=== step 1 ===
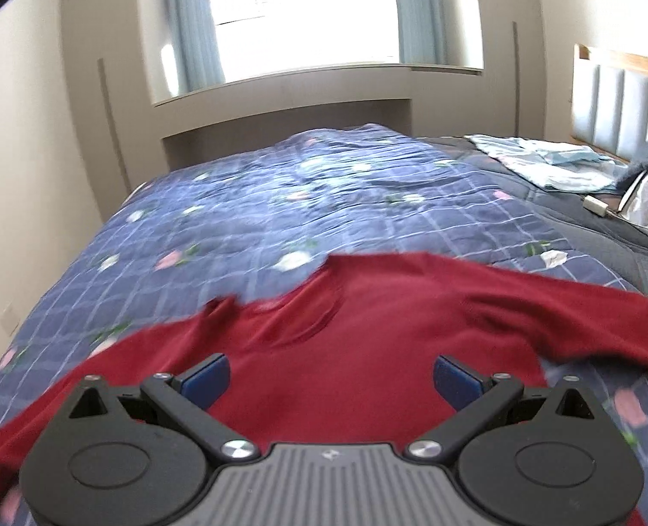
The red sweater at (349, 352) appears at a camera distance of 0.27 m.
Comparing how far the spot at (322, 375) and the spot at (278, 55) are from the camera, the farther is the spot at (278, 55).
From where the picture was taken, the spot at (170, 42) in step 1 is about 1.52 m away.
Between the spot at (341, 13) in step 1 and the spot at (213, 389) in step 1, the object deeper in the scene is the spot at (341, 13) in step 1.
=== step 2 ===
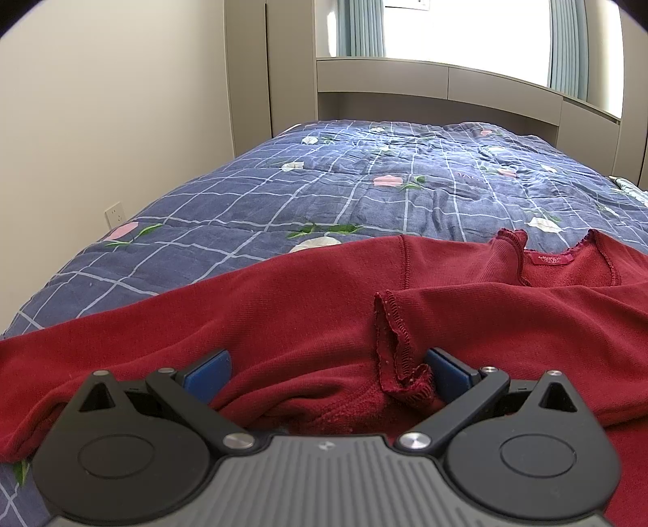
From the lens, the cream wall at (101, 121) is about 0.77 m away.
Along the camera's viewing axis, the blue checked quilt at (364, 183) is 0.39 m out.
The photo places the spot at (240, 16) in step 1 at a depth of 1.63 m.
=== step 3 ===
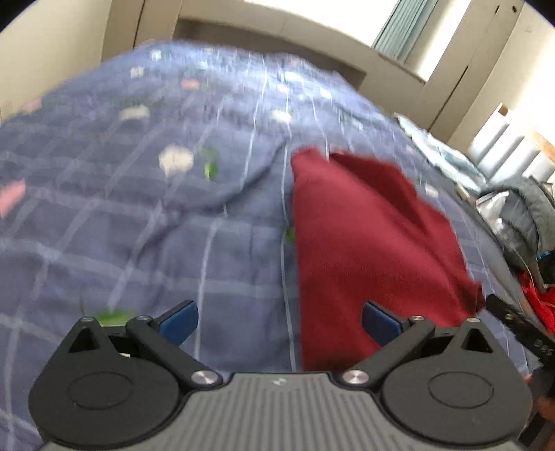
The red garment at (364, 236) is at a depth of 0.19 m.
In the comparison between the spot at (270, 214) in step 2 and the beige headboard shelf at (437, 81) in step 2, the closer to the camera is the spot at (270, 214) in step 2.
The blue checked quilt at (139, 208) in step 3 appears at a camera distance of 0.22 m.
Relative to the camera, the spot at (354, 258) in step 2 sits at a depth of 0.22 m.
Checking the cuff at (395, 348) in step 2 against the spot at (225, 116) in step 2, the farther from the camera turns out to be the spot at (225, 116) in step 2.
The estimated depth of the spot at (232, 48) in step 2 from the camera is 1.30 m.
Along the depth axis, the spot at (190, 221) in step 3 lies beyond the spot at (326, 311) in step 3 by 0.07 m.
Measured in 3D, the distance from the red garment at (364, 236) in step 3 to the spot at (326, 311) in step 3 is 0.07 m.
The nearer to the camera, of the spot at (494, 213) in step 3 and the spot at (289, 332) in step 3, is the spot at (289, 332) in step 3.
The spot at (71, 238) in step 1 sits 1.31 m from the camera.
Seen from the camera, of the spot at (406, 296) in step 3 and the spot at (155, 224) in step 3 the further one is the spot at (155, 224) in step 3.
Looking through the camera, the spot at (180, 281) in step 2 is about 0.21 m away.
